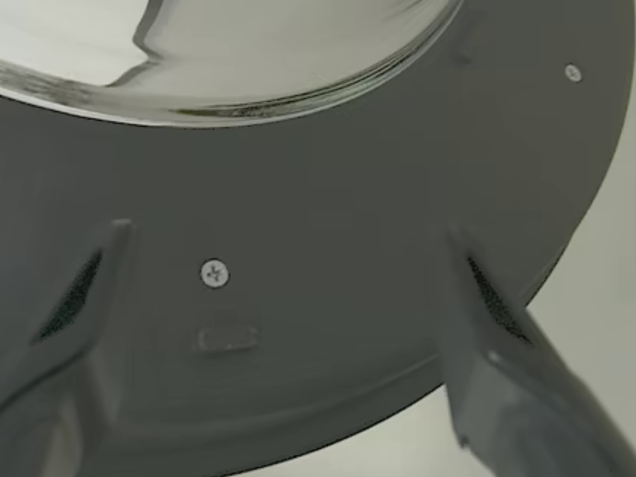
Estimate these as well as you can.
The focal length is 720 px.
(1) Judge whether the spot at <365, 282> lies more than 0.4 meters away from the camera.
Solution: no
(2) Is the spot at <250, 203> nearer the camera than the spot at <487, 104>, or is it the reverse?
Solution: spot at <250, 203>
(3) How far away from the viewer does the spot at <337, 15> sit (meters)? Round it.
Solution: 0.20
